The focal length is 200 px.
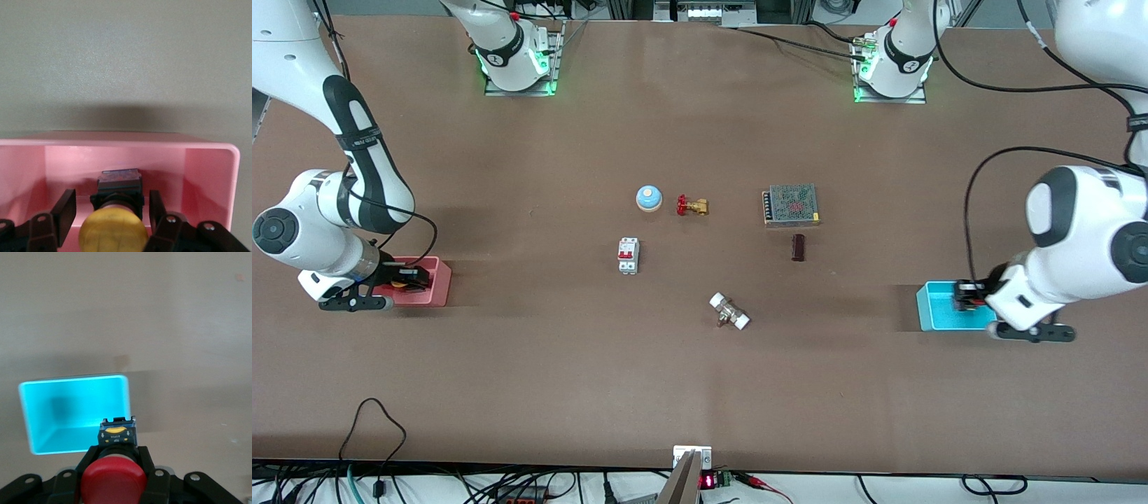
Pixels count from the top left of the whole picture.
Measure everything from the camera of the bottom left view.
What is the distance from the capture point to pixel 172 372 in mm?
343

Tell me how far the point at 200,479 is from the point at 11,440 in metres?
0.367

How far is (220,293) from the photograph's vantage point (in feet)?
1.047

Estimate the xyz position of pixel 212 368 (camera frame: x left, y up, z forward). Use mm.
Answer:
(-147, 16, 340)

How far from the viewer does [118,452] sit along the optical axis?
13.2 cm

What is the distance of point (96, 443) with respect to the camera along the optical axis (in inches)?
12.20

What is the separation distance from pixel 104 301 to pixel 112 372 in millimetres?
114

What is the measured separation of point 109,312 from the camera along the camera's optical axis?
1.076 ft

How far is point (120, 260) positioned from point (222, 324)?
0.633ft

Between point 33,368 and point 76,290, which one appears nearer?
point 76,290

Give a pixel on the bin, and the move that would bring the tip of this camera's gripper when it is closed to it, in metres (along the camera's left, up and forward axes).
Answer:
(66, 410), offset (0.097, 0.008, 0.192)

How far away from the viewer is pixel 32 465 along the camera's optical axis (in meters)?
0.377

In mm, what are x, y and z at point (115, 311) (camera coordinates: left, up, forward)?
(17, 106, 328)

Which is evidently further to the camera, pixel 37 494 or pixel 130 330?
pixel 130 330

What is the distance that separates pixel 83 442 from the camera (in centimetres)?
31.7

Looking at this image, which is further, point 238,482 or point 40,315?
point 238,482

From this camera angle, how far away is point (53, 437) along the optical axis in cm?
33.1

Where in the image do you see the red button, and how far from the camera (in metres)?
(113, 479), 0.114 metres

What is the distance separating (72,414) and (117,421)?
0.207 m
